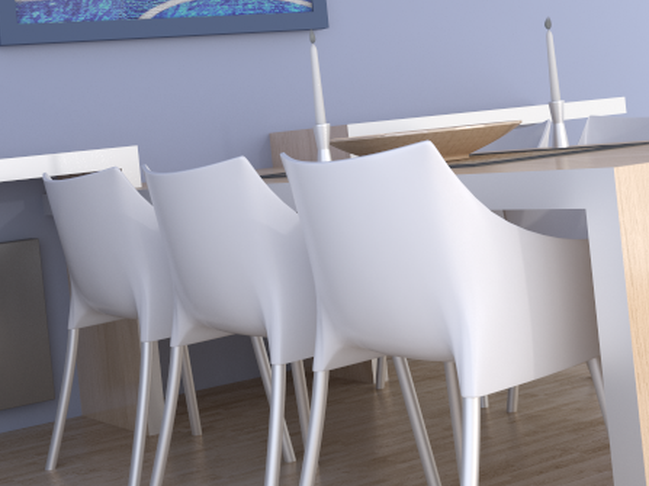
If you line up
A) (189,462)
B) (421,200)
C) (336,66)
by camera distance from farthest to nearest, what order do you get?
(336,66)
(189,462)
(421,200)

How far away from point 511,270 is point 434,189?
0.20 metres

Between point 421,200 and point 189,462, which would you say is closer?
point 421,200

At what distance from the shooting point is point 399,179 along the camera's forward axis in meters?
2.16

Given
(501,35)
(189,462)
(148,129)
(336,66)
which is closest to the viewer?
(189,462)

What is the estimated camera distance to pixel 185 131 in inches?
170

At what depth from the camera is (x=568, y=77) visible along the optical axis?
538 centimetres

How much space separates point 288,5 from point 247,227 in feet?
6.64

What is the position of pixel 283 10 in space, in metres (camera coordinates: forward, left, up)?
(4.48, 0.14, 0.81)

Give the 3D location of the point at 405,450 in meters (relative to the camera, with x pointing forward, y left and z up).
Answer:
(3.34, -0.20, -0.52)

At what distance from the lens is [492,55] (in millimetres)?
5138

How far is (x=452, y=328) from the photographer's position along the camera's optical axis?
2.19 meters

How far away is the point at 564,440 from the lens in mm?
3306

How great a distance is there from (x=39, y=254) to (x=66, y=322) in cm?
27

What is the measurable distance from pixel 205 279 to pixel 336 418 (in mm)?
1143

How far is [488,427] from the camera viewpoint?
3507mm

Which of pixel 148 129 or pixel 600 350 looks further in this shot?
pixel 148 129

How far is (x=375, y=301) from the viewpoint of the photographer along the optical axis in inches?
89.7

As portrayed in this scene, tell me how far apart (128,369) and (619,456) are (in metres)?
1.92

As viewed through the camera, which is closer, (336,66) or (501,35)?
(336,66)

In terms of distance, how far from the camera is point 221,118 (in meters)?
4.41

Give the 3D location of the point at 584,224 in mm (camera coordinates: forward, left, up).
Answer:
(3773, -741, 58)

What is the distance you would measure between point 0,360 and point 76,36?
3.41ft
